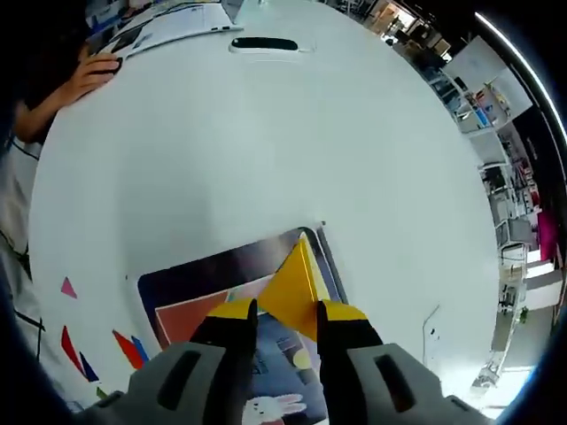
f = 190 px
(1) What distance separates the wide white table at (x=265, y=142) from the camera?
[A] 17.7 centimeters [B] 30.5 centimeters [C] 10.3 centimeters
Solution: [A] 17.7 centimeters
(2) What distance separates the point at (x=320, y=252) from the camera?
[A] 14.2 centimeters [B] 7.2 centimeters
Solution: [A] 14.2 centimeters
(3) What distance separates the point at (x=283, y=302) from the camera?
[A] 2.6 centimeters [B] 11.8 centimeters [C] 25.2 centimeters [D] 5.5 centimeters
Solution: [B] 11.8 centimeters
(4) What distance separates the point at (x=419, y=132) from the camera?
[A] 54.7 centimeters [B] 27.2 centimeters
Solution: [B] 27.2 centimeters
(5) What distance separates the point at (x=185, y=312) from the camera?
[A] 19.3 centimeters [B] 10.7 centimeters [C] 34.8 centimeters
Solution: [B] 10.7 centimeters
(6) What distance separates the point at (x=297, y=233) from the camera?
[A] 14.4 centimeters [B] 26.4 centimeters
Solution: [A] 14.4 centimeters
